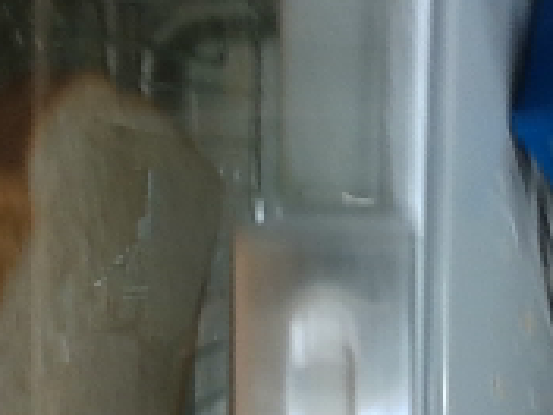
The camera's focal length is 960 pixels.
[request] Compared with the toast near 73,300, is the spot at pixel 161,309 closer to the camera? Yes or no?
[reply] No
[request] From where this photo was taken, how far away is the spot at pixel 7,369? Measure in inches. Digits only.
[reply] 8.2
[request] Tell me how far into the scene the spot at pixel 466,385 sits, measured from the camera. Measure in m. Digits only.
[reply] 0.176
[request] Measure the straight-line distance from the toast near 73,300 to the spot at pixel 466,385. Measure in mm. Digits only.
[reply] 100
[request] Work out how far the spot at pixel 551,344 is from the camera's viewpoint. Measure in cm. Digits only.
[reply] 27.7
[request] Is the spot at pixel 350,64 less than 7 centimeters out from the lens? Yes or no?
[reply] No
